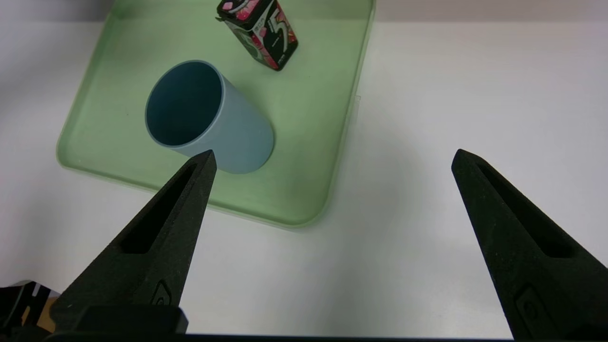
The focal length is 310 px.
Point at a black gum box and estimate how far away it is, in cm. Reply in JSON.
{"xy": [254, 18], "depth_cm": 26.5}
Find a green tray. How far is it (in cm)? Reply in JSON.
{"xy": [161, 32], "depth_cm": 40.9}
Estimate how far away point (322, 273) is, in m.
0.274
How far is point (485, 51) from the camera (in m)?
0.277
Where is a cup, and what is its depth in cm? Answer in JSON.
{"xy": [203, 118], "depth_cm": 29.0}
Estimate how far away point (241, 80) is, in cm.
35.0
